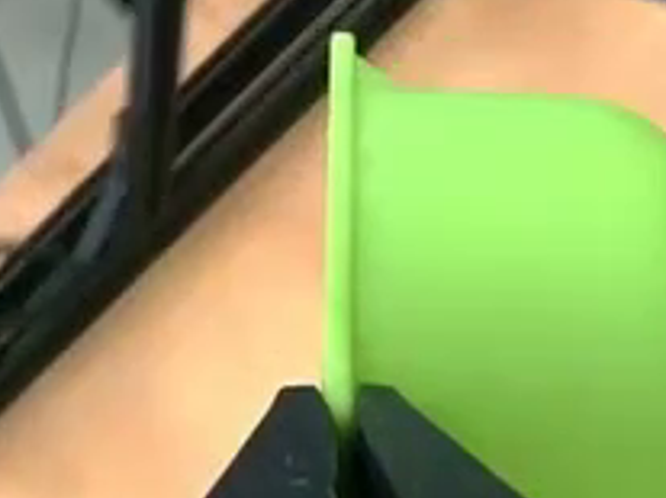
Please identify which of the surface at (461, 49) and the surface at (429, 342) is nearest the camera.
surface at (429, 342)
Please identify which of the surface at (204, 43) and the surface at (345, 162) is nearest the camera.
surface at (345, 162)
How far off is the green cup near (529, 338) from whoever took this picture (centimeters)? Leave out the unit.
11.5
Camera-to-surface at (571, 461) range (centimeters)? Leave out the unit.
11.6
